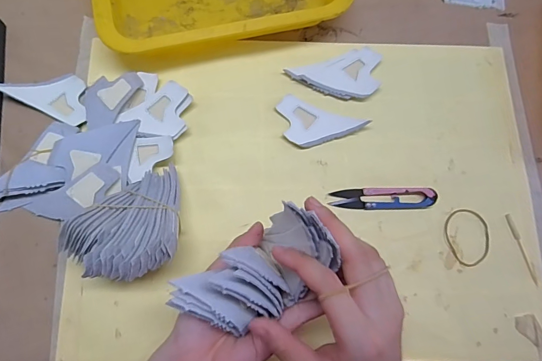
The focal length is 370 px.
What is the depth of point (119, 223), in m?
0.291
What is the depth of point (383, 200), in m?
0.353
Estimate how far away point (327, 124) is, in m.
0.368
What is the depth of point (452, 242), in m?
0.358
